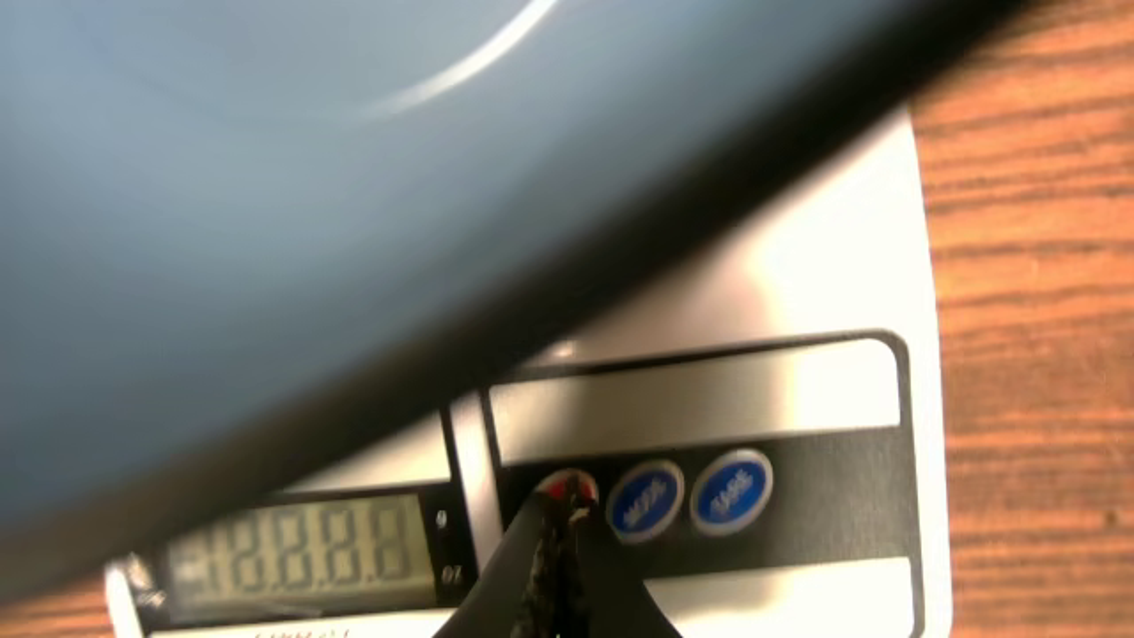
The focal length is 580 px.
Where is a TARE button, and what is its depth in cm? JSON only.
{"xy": [734, 481], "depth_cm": 9.3}
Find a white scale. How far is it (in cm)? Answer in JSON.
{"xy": [766, 355], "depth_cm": 9.1}
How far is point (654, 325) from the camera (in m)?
0.093
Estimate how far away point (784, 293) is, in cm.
9.1
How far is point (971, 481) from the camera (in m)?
0.107
